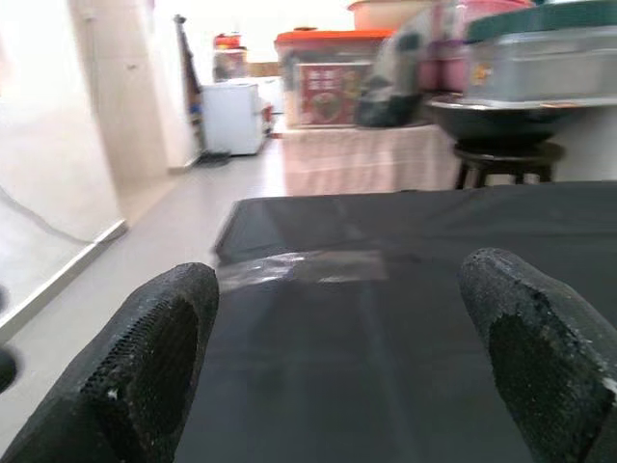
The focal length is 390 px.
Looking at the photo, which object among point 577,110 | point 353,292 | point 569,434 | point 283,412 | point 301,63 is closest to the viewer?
point 569,434

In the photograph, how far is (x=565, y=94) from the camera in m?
0.86

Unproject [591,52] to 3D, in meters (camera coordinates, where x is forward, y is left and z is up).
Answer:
(0.840, -0.612, 0.374)

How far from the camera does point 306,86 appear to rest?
1.19 meters

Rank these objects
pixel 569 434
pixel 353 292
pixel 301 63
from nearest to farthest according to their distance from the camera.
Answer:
pixel 569 434 → pixel 353 292 → pixel 301 63

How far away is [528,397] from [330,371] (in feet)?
0.65

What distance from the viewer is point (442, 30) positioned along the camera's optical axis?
1215 millimetres

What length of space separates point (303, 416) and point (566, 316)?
0.627ft

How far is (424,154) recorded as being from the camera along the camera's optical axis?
1.22 meters

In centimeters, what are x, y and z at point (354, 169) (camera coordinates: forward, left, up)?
(123.6, -14.7, 18.0)

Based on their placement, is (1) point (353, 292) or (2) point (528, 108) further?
(2) point (528, 108)

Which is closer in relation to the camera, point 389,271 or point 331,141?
point 389,271

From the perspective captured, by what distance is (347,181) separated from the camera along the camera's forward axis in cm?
124.9

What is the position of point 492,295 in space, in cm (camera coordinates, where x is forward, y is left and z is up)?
(8.4, -4.0, -1.5)

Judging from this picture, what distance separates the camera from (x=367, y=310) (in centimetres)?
32.0

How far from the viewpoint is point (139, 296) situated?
76mm

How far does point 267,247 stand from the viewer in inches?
17.30

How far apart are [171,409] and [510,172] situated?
3.331 feet

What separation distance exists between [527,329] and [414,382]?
190 millimetres

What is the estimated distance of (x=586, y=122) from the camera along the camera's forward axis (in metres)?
0.88

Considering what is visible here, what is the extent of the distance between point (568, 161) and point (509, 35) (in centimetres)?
33.3

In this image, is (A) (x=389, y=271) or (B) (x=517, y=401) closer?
(B) (x=517, y=401)

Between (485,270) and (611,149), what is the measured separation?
3.169 ft
